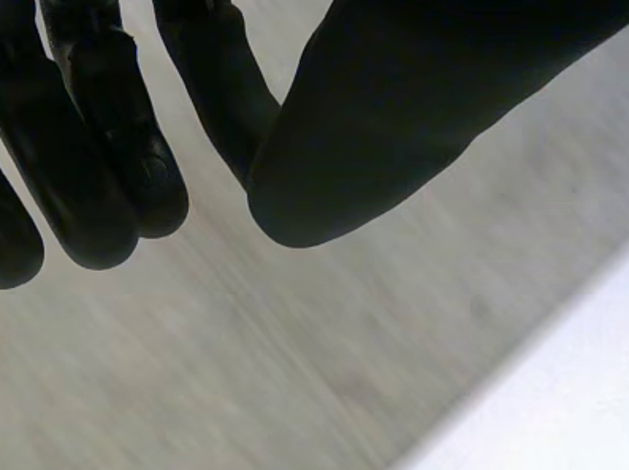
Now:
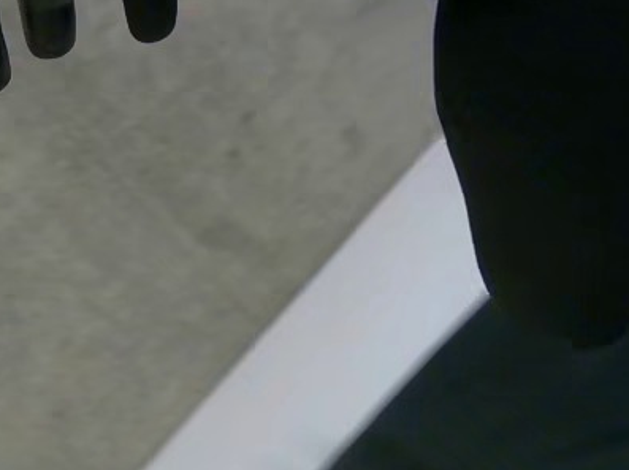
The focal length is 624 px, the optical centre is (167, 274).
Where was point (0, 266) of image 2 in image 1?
[161, 399]
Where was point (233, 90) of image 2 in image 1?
[373, 261]
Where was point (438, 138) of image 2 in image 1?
[556, 315]
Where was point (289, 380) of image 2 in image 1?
out of view
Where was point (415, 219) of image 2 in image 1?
[539, 401]
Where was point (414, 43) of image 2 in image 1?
[538, 227]
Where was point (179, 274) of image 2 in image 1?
[313, 420]
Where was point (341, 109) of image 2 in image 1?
[468, 283]
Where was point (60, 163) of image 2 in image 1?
[220, 314]
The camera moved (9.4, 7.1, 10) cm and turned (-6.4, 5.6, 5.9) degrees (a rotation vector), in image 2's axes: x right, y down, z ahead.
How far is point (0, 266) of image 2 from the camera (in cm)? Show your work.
Same point in image 1: (161, 399)
Lens distortion: small
Corrected for the turn = (161, 399) rotated by (6.4, -5.6, -5.9) degrees = (110, 331)
Shift in x = 110 - 0 = 110 px
Pixels from centre = 110 - 167 = -57 px
Depth = (focal length * move right - pixels from centre * move ahead) / shift = (624 * 9.4 - (-57) * 10) / 110 = (5865.6 - (-570)) / 110 = 6435.6 / 110 = 58.5 cm
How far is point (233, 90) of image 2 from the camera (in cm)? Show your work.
Same point in image 1: (373, 261)
Lens distortion: small
Corrected for the turn = (373, 261) rotated by (6.4, -5.6, -5.9) degrees = (303, 174)
Shift in y = 174 - 90 = 84 px
Pixels from centre = 174 - 274 = -100 px
Depth = (focal length * move down - pixels from centre * move ahead) / shift = (624 * 7.1 - (-100) * 10) / 84 = (4430.4 - (-1000)) / 84 = 5430.4 / 84 = 64.6 cm
